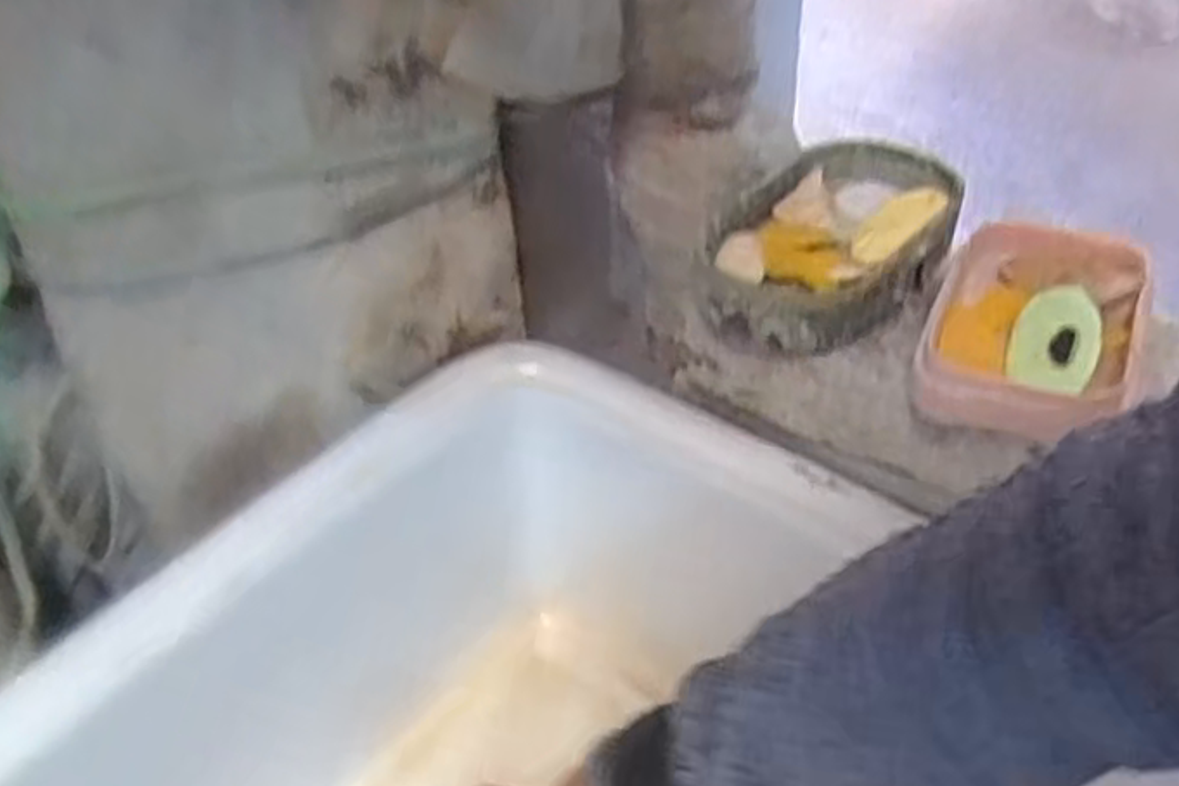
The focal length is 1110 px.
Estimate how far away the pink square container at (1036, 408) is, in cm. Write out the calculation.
Edge pixels: (922, 335), (1145, 334)
Physical size ≈ 9.8 cm
Size in the image = sqrt((1145 - 922)^2 + (335 - 334)^2) = 223 px
Depth = focal length * physical size / size in the image = 1110 * 9.8 / 223 = 48.8 cm
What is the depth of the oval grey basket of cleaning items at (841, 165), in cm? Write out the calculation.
Edge pixels: (717, 330), (945, 163)
Physical size ≈ 13.8 cm
Size in the image = sqrt((945 - 717)^2 + (330 - 163)^2) = 283 px
Depth = focal length * physical size / size in the image = 1110 * 13.8 / 283 = 54.1 cm
